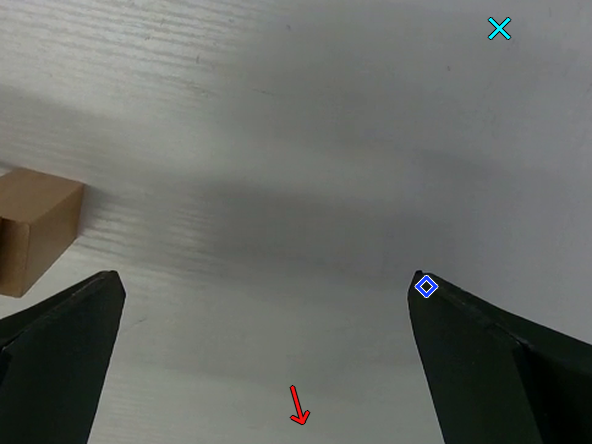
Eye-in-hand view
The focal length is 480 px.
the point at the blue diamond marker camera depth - 13.6 cm
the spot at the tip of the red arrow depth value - 21.6 cm
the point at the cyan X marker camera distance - 17.3 cm
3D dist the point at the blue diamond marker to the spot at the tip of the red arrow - 11.2 cm
